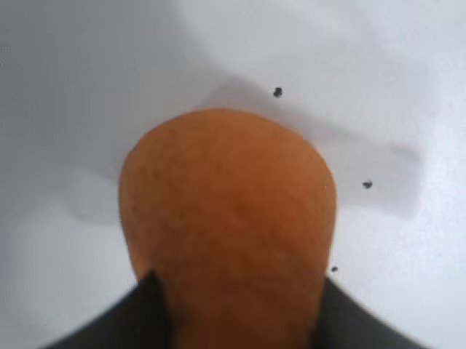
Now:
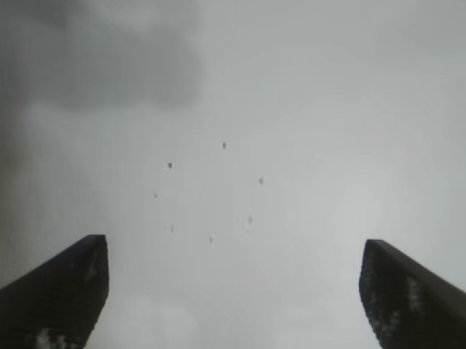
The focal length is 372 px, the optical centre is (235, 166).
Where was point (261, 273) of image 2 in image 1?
out of view
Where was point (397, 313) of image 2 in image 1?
on the gripper
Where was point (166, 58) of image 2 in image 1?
out of view
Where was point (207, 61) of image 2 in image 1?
out of view
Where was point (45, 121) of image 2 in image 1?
out of view
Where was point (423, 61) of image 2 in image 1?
out of view
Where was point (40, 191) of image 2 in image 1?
out of view
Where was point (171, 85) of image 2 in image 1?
out of view
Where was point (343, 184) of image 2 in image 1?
out of view
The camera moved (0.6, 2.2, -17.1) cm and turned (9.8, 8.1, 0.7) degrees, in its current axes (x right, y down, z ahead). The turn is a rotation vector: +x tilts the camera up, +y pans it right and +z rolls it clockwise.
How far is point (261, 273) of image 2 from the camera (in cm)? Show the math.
Same point in image 1: out of view, so can't triangulate
Depth by eye ≈ 31.4 cm
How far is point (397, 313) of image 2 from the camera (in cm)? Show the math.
Same point in image 1: it moves with the camera, so can't triangulate
Depth by eye ≈ 9.9 cm
